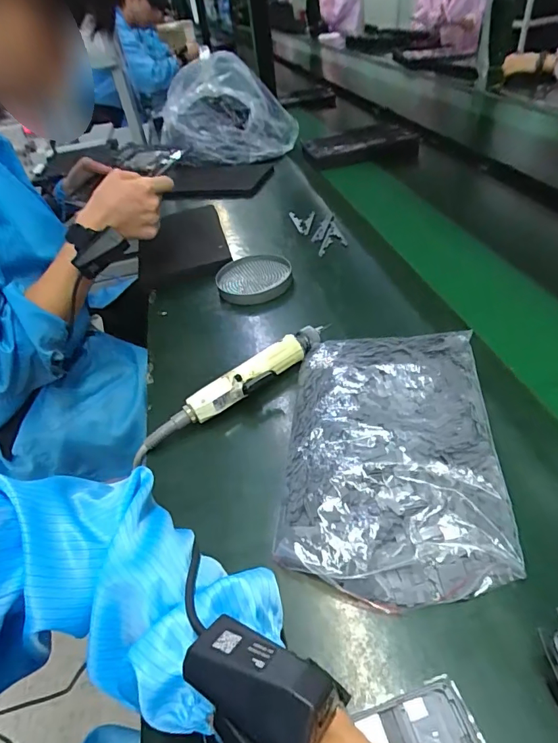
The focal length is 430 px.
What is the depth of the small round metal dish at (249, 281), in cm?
66.3
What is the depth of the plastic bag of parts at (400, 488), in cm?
40.3
